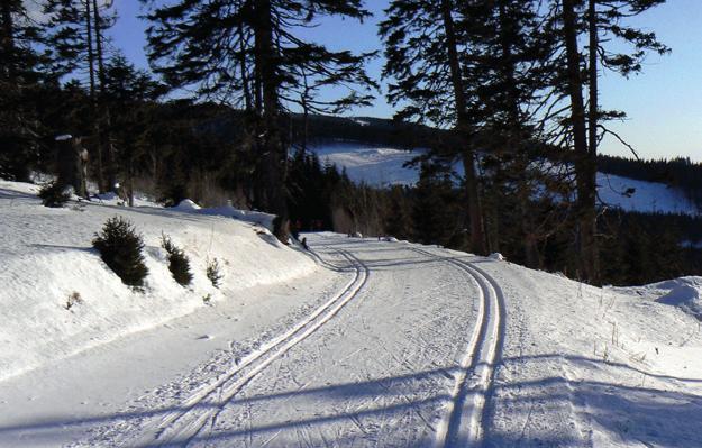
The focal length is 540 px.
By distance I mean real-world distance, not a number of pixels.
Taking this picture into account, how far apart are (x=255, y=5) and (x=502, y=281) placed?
31.7 ft

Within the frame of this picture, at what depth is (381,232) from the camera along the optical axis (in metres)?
37.9

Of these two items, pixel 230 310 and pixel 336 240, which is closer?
pixel 230 310

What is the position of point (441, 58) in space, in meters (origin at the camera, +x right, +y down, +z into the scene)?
(3.48, -6.31, 20.58)

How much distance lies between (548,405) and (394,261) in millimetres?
11919

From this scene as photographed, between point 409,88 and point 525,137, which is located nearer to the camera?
point 525,137

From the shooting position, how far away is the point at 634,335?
344 inches

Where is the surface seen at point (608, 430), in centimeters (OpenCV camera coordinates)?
(198, 159, 414)

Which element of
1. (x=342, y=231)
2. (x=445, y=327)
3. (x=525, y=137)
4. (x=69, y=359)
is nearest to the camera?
(x=69, y=359)

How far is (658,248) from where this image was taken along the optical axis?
47.3m

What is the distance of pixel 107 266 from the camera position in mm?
7691

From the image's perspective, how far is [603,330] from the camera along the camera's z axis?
320 inches

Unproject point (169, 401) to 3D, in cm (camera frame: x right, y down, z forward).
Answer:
(-161, 157, 476)

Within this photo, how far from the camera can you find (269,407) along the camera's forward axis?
15.1 ft

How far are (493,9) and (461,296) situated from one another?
1291 cm

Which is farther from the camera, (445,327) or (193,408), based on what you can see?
(445,327)

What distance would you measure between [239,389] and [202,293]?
4220 millimetres

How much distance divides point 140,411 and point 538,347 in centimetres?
446

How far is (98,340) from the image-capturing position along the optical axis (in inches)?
248

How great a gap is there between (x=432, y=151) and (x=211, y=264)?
12.5 m

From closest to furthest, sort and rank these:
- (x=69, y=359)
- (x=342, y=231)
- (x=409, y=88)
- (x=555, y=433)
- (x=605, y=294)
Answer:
(x=555, y=433), (x=69, y=359), (x=605, y=294), (x=409, y=88), (x=342, y=231)

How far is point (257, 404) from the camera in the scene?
15.3 feet

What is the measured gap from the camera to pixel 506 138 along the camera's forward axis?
14.9 m
